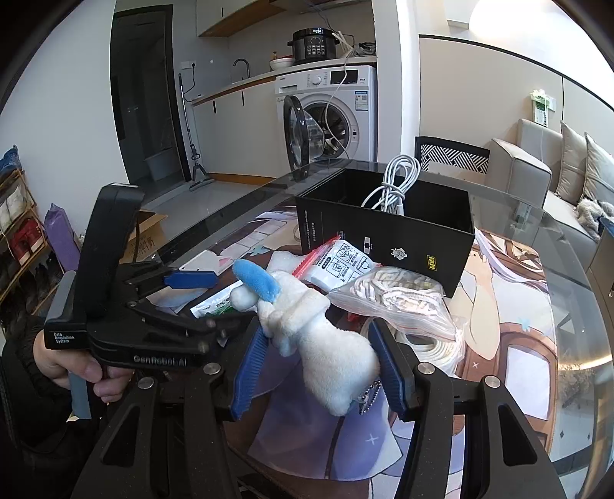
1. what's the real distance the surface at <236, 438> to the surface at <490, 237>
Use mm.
394 mm
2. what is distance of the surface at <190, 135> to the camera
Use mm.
1789 mm
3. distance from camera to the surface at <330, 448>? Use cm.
11.7 cm
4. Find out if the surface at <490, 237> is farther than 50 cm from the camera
no
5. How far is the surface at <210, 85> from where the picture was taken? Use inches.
65.3 in
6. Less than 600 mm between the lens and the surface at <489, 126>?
no
